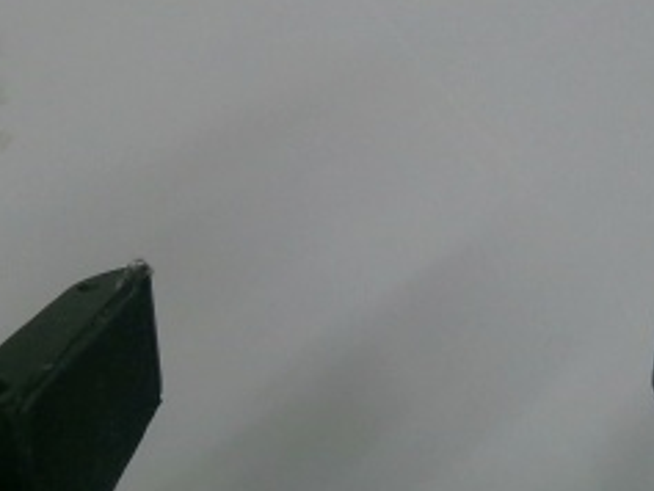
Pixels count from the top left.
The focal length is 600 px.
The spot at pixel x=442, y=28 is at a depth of 8.3 inches.
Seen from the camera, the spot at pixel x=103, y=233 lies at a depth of 7.0 inches.
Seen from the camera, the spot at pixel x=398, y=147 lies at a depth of 7.4 inches.
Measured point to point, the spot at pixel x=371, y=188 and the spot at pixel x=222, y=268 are 2.0 inches apart.
